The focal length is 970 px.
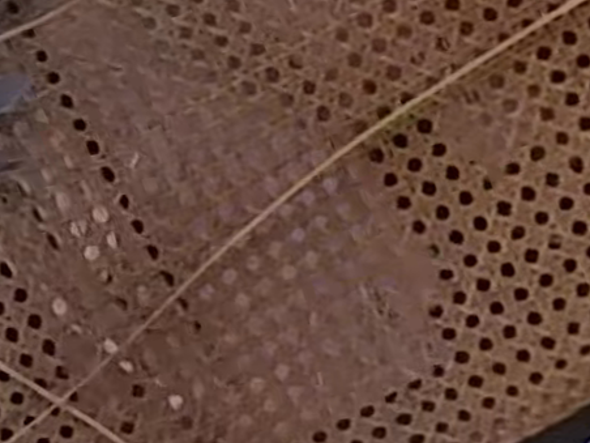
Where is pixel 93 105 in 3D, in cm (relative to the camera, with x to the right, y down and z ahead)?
(-9.1, -5.3, 43.2)

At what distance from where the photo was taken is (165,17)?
0.432 metres

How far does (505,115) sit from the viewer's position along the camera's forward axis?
450mm

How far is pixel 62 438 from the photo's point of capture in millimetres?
446

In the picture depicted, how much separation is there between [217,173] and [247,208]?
2.1cm

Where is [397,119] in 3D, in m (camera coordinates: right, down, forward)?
(0.046, -0.046, 0.447)

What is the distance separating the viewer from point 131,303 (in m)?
0.440

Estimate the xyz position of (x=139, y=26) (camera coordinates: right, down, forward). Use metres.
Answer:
(-0.070, -0.088, 0.431)

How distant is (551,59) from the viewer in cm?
44.9

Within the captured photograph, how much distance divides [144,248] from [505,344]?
171 millimetres

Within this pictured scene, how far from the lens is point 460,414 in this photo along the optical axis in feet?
1.524

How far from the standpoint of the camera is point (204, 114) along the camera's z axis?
43.6cm

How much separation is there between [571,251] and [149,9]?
0.221m

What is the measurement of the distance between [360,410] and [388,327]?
4.1cm

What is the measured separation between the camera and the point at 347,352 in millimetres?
456

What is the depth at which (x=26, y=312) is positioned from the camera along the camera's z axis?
442 millimetres

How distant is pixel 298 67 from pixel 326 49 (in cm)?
1.6

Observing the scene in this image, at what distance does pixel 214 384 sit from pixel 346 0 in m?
0.186
